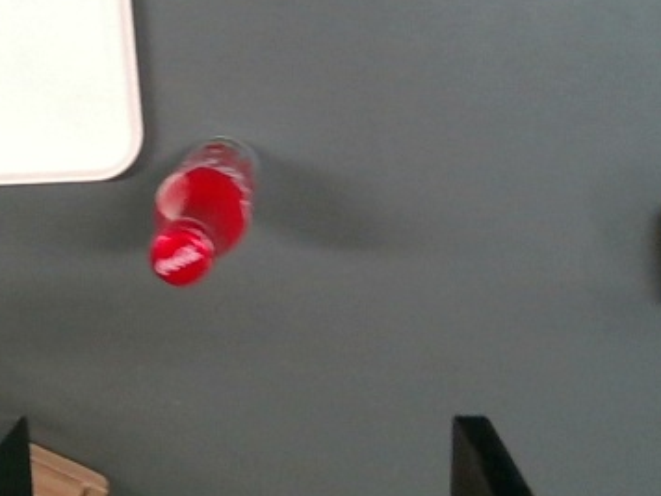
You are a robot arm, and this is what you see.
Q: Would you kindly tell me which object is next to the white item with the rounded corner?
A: A bottle with a red cap is next to the white item.
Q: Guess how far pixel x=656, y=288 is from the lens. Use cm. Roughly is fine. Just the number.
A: 54
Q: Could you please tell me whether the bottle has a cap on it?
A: Yes, it does.
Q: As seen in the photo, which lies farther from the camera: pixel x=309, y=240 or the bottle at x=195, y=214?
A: pixel x=309, y=240
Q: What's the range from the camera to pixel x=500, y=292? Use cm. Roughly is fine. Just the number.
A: 53
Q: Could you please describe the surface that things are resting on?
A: It is a plain, flat grey surface.
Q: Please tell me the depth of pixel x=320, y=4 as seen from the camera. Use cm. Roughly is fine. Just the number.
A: 46
